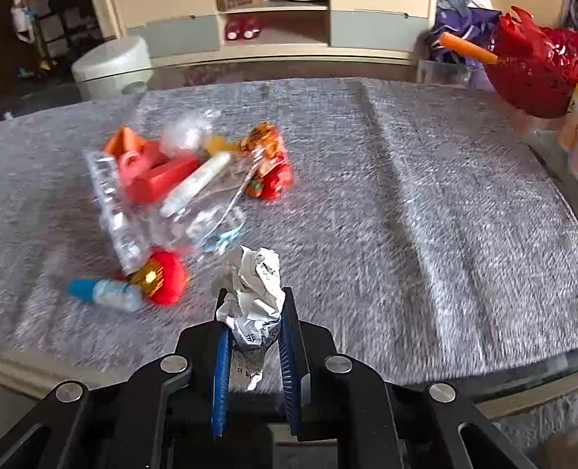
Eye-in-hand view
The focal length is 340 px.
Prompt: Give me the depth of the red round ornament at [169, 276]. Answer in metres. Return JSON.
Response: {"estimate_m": 0.211}

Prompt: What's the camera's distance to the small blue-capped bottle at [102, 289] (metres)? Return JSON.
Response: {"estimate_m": 0.210}

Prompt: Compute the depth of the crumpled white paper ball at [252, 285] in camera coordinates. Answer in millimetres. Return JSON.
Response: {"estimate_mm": 101}

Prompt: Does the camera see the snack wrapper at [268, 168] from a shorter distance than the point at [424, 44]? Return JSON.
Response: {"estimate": true}

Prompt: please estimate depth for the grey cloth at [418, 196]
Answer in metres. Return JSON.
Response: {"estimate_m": 0.288}

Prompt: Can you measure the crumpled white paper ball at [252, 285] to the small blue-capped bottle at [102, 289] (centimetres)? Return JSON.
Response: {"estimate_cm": 16.2}

